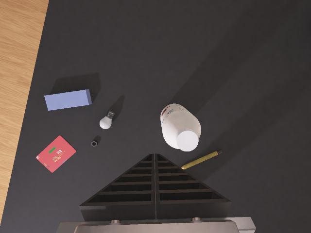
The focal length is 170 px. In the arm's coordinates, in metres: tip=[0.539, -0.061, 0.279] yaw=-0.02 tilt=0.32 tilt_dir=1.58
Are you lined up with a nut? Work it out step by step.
Nut: at (93, 144)
Spot straight below the gripper: (154, 106)
Gap right in the image ≈ -0.146 m
Gap up in the image ≈ -0.085 m
Image right, in the arm's axes = (cos(yaw), sin(yaw)) = (cos(-0.02), sin(-0.02)) = (1.000, -0.020)
Image up, in the arm's axes = (-sin(yaw), cos(yaw)) = (0.020, 1.000)
Move = gap right × image right + gap up × image up = -0.146 × (1.000, -0.020) + (-0.085) × (0.020, 1.000) = (-0.148, -0.082) m
New position = tip + move = (0.539, -0.061) + (-0.148, -0.082) = (0.391, -0.143) m
Distance to move = √((-0.148)² + (-0.082)²) = 0.169 m
Lined up (within 0.02 m)? 0.169 ≥ 0.02, so no
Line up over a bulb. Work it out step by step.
Bulb: at (107, 120)
Spot straight below the gripper: (154, 106)
Gap right in the image ≈ -0.104 m
Gap up in the image ≈ -0.025 m
Image right, in the arm's axes = (cos(yaw), sin(yaw)) = (cos(-0.02), sin(-0.02)) = (1.000, -0.020)
Image up, in the arm's axes = (-sin(yaw), cos(yaw)) = (0.020, 1.000)
Move = gap right × image right + gap up × image up = -0.104 × (1.000, -0.020) + (-0.025) × (0.020, 1.000) = (-0.104, -0.023) m
New position = tip + move = (0.539, -0.061) + (-0.104, -0.023) = (0.435, -0.084) m
Distance to move = √((-0.104)² + (-0.023)²) = 0.107 m
Lined up already (within 0.02 m)? 0.107 ≥ 0.02, so no
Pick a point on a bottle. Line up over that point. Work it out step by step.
Bottle: at (179, 127)
Spot straight below the gripper: (154, 106)
Gap right in the image ≈ 0.037 m
Gap up in the image ≈ -0.012 m
Image right, in the arm's axes = (cos(yaw), sin(yaw)) = (cos(-0.02), sin(-0.02)) = (1.000, -0.020)
Image up, in the arm's axes = (-sin(yaw), cos(yaw)) = (0.020, 1.000)
Move = gap right × image right + gap up × image up = 0.037 × (1.000, -0.020) + (-0.012) × (0.020, 1.000) = (0.037, -0.013) m
New position = tip + move = (0.539, -0.061) + (0.037, -0.013) = (0.576, -0.074) m
Distance to move = √(0.037² + (-0.013)²) = 0.039 m
Lined up already (within 0.02 m)? 0.039 ≥ 0.02, so no
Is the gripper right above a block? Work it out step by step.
Block: at (68, 99)
Spot straight below the gripper: (154, 106)
Gap right in the image ≈ -0.183 m
Gap up in the image ≈ 0.022 m
Image right, in the arm's axes = (cos(yaw), sin(yaw)) = (cos(-0.02), sin(-0.02)) = (1.000, -0.020)
Image up, in the arm's axes = (-sin(yaw), cos(yaw)) = (0.020, 1.000)
Move = gap right × image right + gap up × image up = -0.183 × (1.000, -0.020) + 0.022 × (0.020, 1.000) = (-0.183, 0.026) m
New position = tip + move = (0.539, -0.061) + (-0.183, 0.026) = (0.356, -0.035) m
Distance to move = √((-0.183)² + 0.026²) = 0.185 m
Lined up (within 0.02 m)? 0.185 ≥ 0.02, so no
